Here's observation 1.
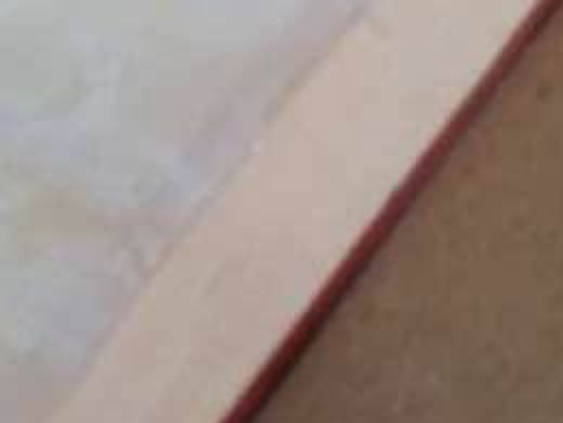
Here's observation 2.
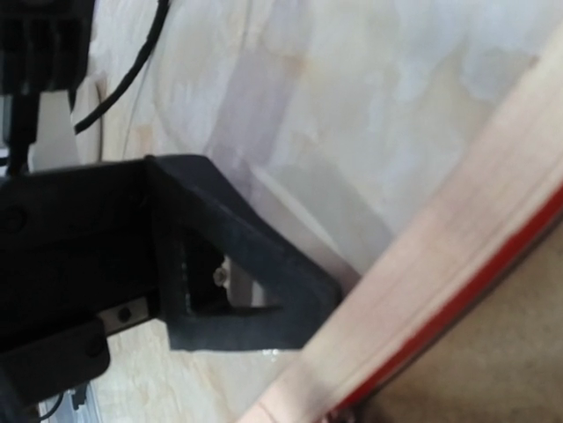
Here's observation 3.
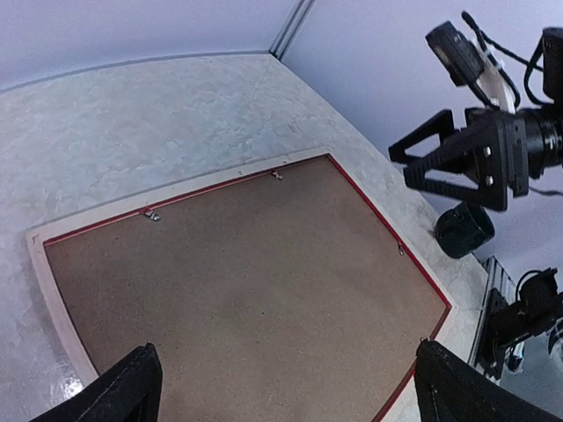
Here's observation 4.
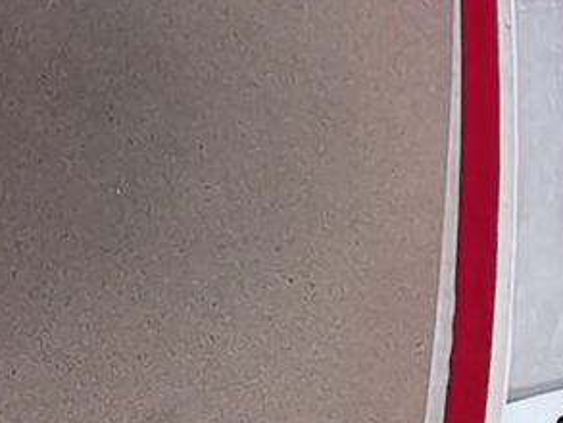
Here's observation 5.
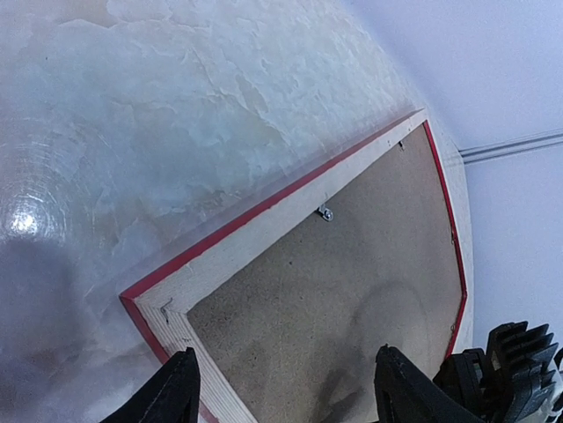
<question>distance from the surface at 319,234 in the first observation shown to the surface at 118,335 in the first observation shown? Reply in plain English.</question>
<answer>approx 23 mm</answer>
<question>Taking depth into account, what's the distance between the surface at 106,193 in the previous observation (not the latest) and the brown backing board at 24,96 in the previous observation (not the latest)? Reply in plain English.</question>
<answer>approx 33 mm</answer>
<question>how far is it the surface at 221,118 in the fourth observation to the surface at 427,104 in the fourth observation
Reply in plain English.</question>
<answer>Straight line: 113 mm.</answer>
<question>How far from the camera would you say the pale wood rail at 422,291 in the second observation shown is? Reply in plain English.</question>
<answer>About 87 mm.</answer>
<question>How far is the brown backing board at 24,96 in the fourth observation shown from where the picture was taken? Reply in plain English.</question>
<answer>The camera is 155 mm from the brown backing board at 24,96 in the fourth observation shown.</answer>
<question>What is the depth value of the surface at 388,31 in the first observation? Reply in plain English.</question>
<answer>Maybe 120 mm.</answer>
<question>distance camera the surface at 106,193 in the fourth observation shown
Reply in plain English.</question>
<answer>Close to 171 mm.</answer>
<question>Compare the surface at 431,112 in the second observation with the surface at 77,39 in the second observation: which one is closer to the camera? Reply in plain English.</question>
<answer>The surface at 431,112 in the second observation is closest.</answer>
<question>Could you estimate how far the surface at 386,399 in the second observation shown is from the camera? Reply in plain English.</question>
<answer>Maybe 101 mm.</answer>
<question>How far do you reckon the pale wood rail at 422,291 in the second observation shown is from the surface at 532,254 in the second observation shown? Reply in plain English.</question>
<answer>roughly 23 mm</answer>
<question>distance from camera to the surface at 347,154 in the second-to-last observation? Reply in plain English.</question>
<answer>Roughly 240 mm.</answer>
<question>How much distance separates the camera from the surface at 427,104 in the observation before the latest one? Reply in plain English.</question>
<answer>I'd say 279 mm.</answer>
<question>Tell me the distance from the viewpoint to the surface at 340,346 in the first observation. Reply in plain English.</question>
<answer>Somewhere near 119 mm.</answer>
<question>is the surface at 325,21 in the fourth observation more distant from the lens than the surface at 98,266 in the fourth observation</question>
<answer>yes</answer>
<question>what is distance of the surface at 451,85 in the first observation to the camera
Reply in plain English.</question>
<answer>Maybe 117 mm.</answer>
